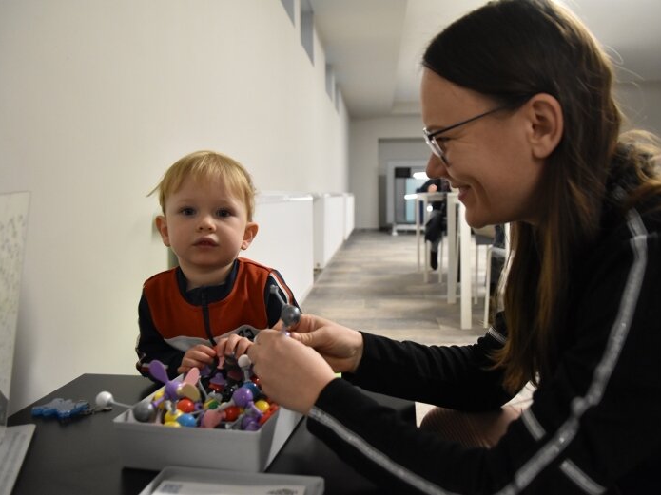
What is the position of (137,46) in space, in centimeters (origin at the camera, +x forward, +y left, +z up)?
(134, 45, 47)

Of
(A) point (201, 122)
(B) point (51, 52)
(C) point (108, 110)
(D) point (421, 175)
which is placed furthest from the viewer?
(D) point (421, 175)

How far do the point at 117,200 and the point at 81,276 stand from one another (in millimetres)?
207

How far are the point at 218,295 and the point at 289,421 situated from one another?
1.50ft

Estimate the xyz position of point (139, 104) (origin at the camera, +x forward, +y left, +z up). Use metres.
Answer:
(1.35, 0.45, 0.34)

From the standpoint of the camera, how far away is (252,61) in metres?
2.55

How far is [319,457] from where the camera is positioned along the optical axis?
72 cm

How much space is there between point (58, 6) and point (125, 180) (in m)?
0.38

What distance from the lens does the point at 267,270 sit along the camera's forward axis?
1.26 metres

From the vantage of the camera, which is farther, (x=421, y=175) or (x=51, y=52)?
(x=421, y=175)

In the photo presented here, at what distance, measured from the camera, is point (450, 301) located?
427cm

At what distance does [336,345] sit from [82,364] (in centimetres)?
56

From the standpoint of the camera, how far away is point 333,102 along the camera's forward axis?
7.62m

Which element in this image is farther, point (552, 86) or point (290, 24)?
point (290, 24)

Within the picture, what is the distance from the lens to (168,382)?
78cm

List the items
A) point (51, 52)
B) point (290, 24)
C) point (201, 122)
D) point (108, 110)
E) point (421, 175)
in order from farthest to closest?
point (421, 175)
point (290, 24)
point (201, 122)
point (108, 110)
point (51, 52)

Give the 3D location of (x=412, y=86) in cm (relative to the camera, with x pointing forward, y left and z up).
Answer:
(998, -144, 284)

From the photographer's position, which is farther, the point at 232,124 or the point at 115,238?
the point at 232,124

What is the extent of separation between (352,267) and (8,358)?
5.48 metres

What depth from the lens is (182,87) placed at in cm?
164

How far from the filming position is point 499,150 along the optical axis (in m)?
0.72

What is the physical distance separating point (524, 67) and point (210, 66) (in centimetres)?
144

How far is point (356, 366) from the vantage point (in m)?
0.93
